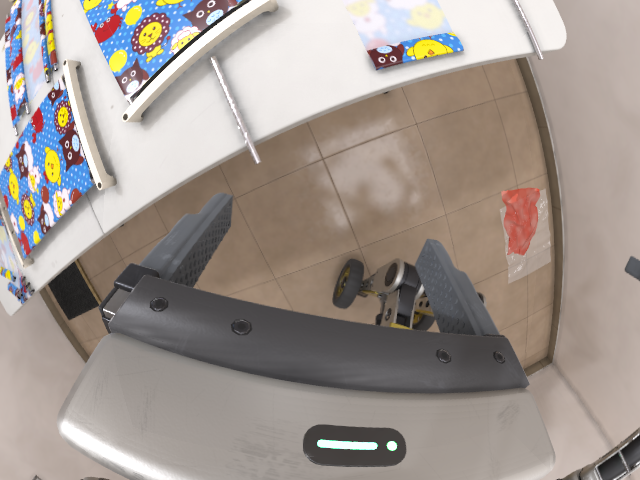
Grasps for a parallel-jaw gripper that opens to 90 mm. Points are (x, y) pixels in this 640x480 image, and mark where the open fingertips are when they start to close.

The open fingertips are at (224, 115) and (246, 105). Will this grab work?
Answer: Yes

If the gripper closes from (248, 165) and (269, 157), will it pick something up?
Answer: No

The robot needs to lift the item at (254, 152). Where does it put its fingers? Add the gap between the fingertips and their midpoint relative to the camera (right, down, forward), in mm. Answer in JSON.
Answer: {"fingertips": [[223, 112], [244, 101]], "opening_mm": 33, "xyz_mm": [-112, -174, 321]}

